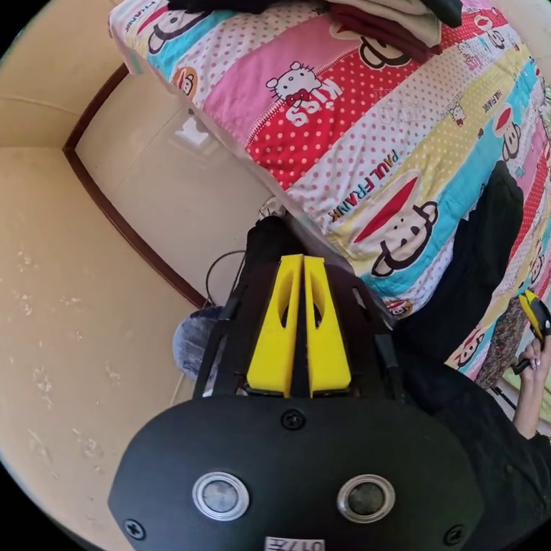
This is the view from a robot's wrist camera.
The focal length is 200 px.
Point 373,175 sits 28.5 centimetres from the camera.
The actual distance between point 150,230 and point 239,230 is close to 48.4 centimetres.
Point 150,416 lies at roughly 46.6 centimetres from the camera.
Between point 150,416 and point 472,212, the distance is 104.3 centimetres.
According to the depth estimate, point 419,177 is 29.0 centimetres from the camera.
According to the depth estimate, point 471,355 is 52.9 centimetres from the camera.
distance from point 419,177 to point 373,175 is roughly 11.2 centimetres
